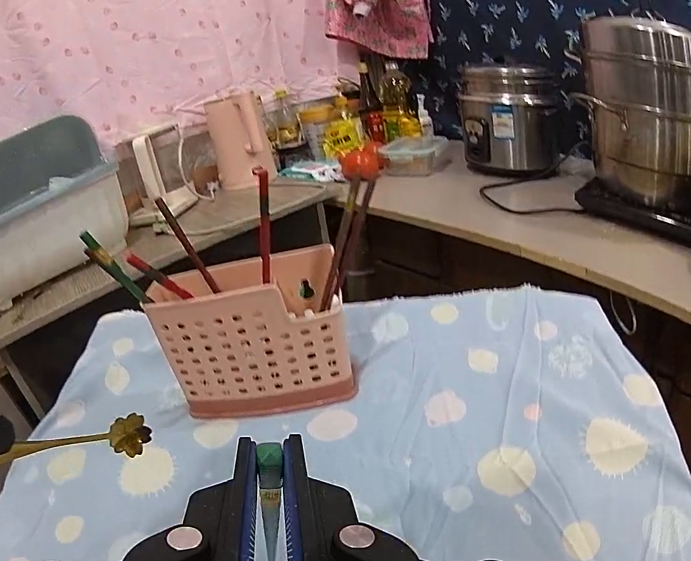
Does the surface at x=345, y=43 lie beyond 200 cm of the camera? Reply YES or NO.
NO
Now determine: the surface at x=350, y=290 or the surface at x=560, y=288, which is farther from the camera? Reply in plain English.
Of the surface at x=350, y=290 and the surface at x=560, y=288, the more remote from the camera is the surface at x=350, y=290.
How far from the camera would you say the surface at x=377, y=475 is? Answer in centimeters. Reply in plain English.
Relative to the camera, the surface at x=377, y=475 sits at a depth of 34.7 cm.
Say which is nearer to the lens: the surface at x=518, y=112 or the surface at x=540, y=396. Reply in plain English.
Of the surface at x=518, y=112 and the surface at x=540, y=396, the one in front from the camera's view is the surface at x=540, y=396.
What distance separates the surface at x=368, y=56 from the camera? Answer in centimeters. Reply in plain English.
The surface at x=368, y=56 sits 127.5 cm from the camera.
